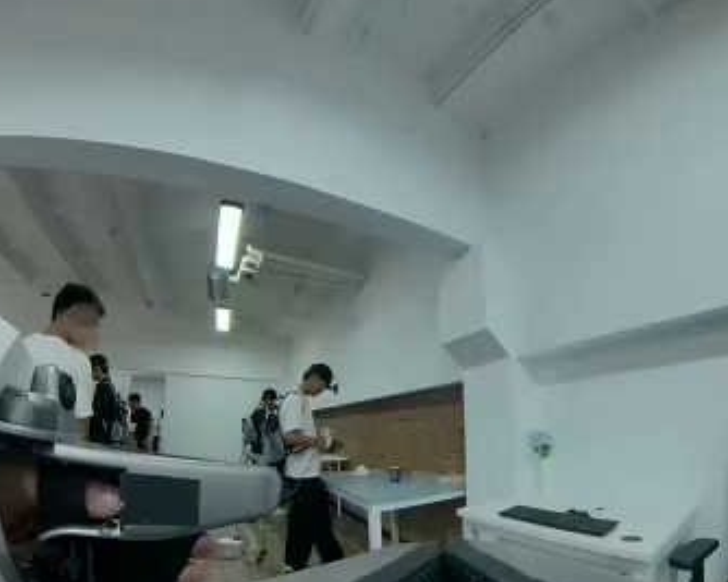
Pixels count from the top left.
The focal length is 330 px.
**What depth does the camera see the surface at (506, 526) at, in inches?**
~34.0 in.

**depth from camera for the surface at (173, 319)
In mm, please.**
~6013 mm.

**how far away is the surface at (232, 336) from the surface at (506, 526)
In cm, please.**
~609.3 cm.

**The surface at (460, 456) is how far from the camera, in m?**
~1.961 m.

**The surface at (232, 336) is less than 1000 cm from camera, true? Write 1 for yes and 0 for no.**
1

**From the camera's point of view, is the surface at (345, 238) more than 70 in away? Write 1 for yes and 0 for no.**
1

